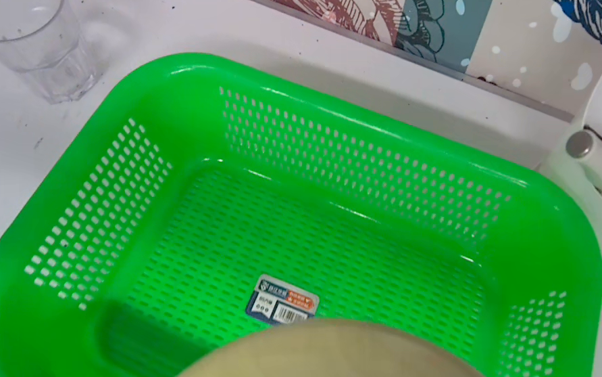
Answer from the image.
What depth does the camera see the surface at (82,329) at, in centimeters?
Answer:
36.6 centimeters
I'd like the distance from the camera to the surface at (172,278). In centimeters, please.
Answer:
39.5 centimeters
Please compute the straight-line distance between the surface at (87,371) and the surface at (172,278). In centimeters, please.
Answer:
9.0 centimeters
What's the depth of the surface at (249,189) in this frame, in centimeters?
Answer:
43.3 centimeters
